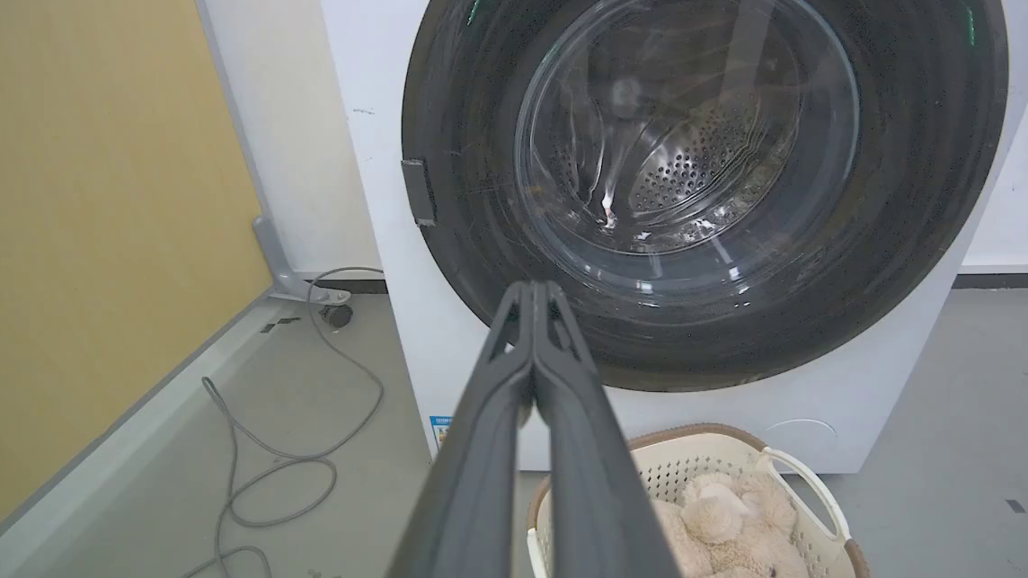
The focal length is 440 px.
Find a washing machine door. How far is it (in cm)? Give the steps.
Pixel: (917, 180)
Edges: (405, 173), (987, 173)
Size in pixels = 987 - 405 = 582 px
Real size ~ 48.4 cm
Depth = focal length * real size / size in pixels = 440 * 48.4 / 582 = 36.6 cm
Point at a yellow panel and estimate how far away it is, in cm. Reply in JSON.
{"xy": [90, 208], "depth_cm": 64.2}
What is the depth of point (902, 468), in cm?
62.6
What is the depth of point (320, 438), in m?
0.746
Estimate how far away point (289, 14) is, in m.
0.812
